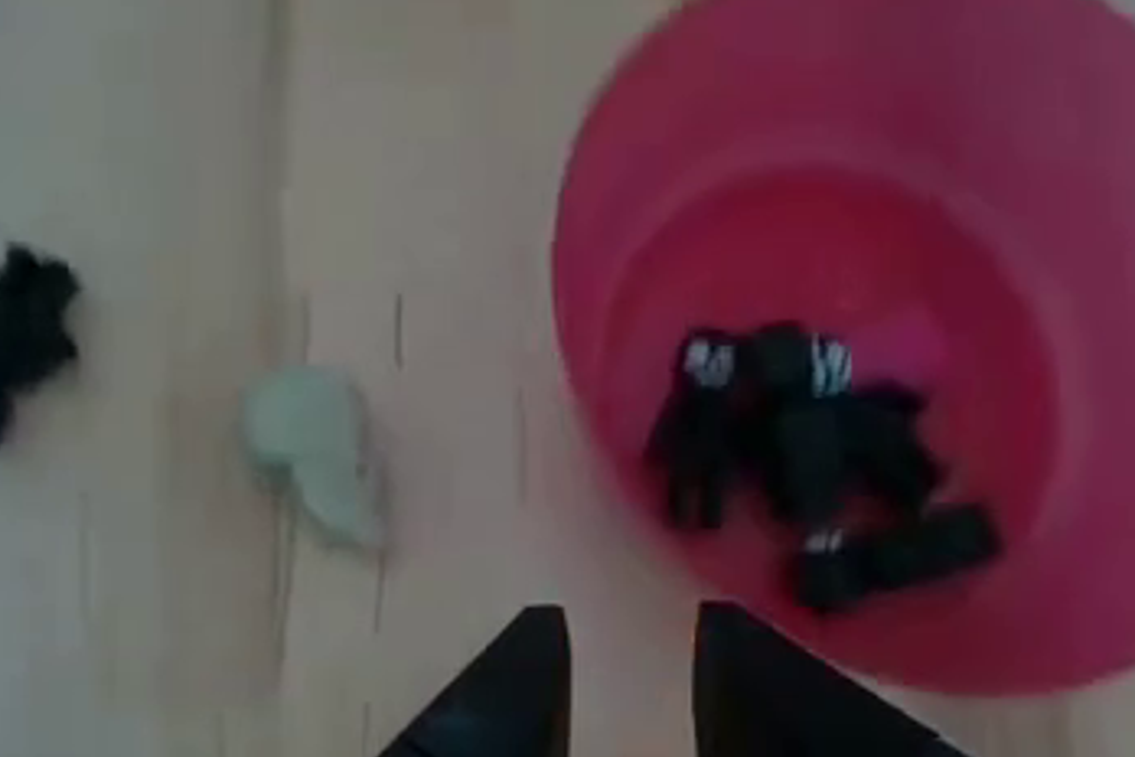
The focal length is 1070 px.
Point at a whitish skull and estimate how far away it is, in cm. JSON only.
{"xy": [321, 455], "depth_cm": 17.1}
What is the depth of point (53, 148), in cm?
19.6
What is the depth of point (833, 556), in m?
0.180
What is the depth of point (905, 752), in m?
0.073
